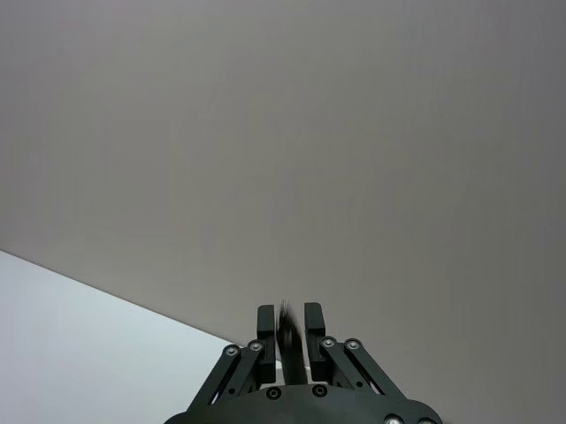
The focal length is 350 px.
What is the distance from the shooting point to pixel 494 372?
307mm

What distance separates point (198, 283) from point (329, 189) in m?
0.227

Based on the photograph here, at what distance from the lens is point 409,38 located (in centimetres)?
28.4

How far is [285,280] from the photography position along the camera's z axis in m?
0.395

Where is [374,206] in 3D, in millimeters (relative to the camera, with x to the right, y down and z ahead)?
(88, -6, 328)

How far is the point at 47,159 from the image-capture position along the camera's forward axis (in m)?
0.557

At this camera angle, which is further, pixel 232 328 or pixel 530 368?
pixel 232 328

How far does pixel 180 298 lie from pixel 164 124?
0.233 m

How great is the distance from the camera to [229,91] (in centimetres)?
37.7

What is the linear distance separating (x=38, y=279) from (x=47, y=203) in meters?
0.128

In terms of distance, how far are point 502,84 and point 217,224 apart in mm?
316

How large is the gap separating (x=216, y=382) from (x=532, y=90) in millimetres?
287

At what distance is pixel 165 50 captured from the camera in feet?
1.312

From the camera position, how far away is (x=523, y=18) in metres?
0.247

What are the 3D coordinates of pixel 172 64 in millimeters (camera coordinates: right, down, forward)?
(-126, -172, 401)

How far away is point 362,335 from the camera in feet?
1.192

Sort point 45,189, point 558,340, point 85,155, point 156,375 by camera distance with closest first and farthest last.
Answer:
1. point 558,340
2. point 156,375
3. point 85,155
4. point 45,189

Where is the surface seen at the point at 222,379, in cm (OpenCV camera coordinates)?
(-2.1, 5.9, 12.2)

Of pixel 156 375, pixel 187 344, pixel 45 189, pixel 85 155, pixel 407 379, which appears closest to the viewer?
pixel 407 379

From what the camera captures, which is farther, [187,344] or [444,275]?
[187,344]

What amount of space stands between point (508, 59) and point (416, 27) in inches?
2.87

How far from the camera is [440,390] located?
0.335 meters

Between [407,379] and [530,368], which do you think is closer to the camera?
[530,368]
